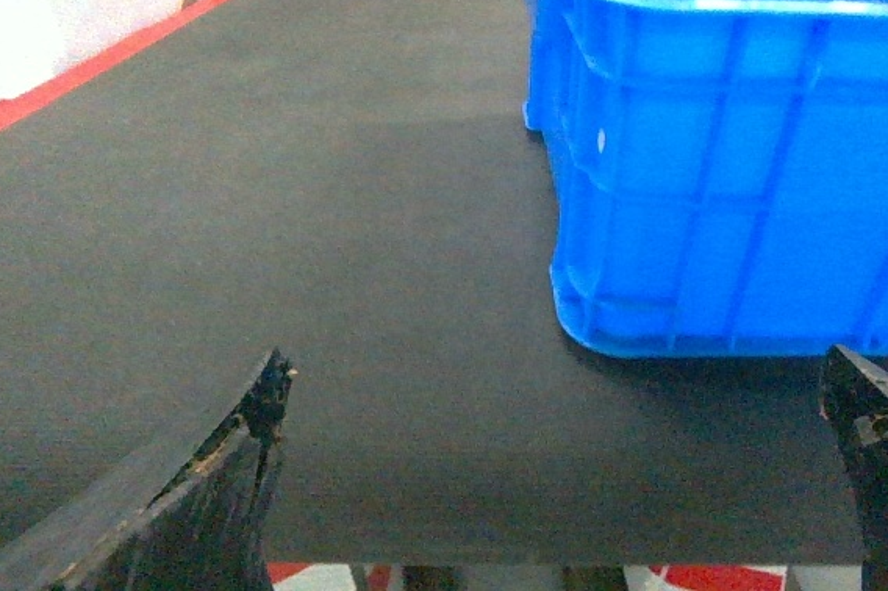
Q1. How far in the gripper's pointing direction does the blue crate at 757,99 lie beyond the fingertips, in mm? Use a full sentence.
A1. Along where the gripper points, the separation between its tips and the blue crate at 757,99 is 155 millimetres.

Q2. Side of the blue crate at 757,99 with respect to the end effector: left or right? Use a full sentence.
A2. For alignment with the blue crate at 757,99, the direction of travel is right.

